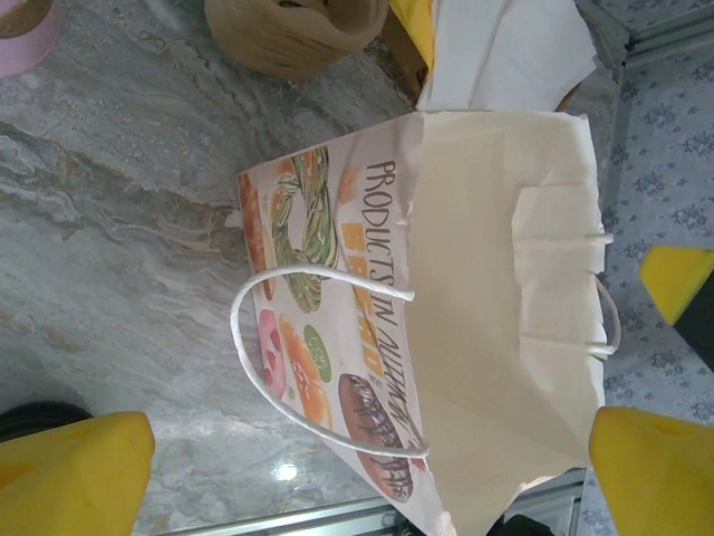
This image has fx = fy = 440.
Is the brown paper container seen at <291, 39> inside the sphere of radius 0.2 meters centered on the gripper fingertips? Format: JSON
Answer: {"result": false}
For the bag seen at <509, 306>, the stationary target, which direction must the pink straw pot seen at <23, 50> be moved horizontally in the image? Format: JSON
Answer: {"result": "right"}
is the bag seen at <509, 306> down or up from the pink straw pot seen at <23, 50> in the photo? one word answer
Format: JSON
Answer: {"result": "down"}
